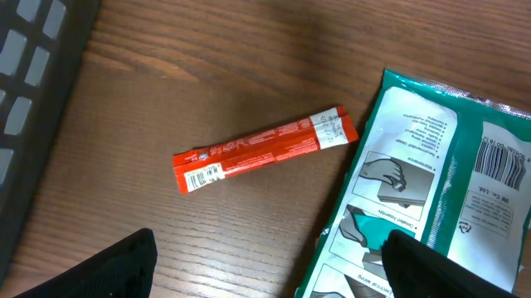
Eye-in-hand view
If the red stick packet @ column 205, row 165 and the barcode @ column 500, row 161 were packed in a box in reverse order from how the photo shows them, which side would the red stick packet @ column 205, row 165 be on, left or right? Right
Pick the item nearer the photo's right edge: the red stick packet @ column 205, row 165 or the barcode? The barcode
